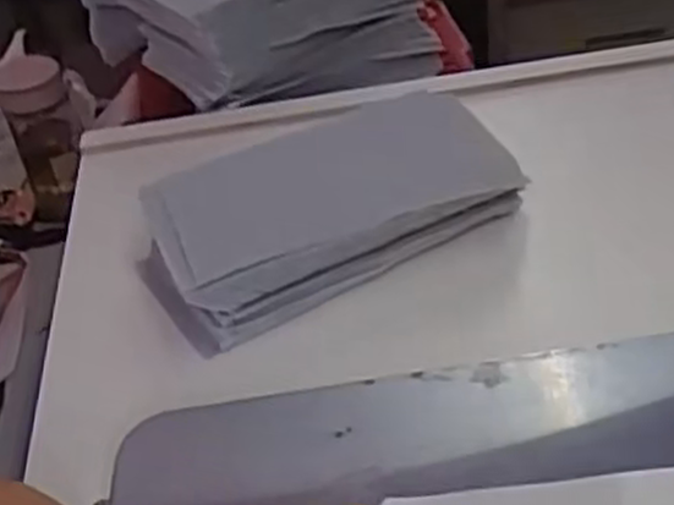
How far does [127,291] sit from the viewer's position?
762 millimetres

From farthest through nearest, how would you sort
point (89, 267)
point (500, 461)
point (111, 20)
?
point (111, 20) → point (89, 267) → point (500, 461)

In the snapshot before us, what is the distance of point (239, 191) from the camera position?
2.292 feet

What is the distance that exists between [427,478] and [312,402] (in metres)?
0.081

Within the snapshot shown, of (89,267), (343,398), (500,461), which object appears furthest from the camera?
(89,267)

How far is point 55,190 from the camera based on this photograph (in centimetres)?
97.3

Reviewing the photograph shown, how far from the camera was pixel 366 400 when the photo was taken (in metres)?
0.513

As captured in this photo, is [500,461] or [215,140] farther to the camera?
[215,140]

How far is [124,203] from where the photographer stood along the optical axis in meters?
0.748

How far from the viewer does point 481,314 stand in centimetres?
64.0

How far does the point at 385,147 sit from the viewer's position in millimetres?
680

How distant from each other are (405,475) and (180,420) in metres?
0.128

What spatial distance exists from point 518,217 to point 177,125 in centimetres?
27.8

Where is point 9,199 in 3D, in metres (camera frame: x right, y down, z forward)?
(-0.327, -0.052, 0.958)

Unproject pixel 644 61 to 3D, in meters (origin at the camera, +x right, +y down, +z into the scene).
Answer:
(0.242, -0.150, 0.746)

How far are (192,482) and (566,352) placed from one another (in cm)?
21.2

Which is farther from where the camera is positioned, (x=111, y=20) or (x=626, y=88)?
(x=111, y=20)

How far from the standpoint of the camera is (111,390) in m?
0.766

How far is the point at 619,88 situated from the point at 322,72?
9.31 inches

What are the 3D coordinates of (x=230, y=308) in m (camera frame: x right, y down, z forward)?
(-0.061, 0.033, 0.547)

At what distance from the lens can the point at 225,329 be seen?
0.554 metres

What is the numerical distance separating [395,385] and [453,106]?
24.0 centimetres

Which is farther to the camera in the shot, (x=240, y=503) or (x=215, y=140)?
(x=215, y=140)
